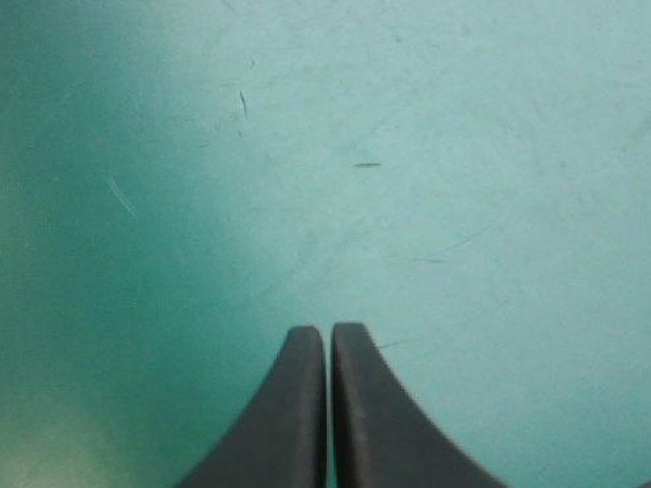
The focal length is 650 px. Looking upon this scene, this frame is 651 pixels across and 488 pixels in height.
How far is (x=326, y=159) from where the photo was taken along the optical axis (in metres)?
0.205

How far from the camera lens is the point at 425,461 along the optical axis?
76 millimetres

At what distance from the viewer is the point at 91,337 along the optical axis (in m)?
0.192

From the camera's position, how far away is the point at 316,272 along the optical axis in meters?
0.197

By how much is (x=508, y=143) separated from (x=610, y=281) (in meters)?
0.052

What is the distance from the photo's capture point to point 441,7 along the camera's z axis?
0.710 ft

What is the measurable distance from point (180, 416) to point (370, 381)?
0.108m

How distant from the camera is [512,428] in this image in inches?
7.38

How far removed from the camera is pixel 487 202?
7.94 inches

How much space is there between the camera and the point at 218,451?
0.261 feet

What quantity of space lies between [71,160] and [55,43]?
1.67 inches

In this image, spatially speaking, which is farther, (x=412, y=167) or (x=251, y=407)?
(x=412, y=167)

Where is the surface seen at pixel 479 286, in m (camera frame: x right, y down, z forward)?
(0.046, 0.013, 0.196)

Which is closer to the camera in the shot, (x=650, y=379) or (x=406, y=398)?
(x=406, y=398)

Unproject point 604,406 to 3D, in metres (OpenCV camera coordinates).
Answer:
(0.079, 0.046, 0.189)

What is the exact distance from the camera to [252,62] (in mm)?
211

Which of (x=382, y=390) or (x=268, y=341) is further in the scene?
(x=268, y=341)

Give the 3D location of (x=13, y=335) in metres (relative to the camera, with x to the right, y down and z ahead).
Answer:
(-0.091, 0.026, 0.192)

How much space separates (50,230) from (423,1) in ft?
0.466

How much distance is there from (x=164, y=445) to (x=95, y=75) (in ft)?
0.388

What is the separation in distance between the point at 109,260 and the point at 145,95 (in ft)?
0.181
